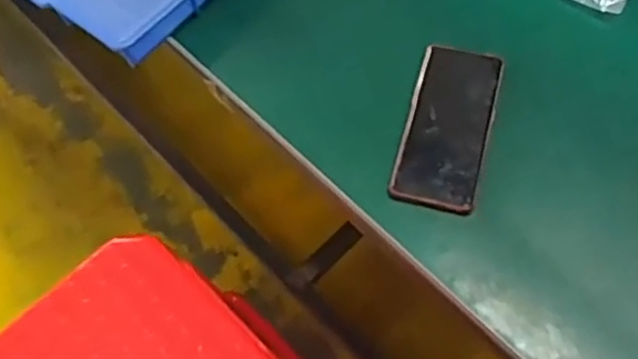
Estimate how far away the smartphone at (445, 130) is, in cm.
64.0
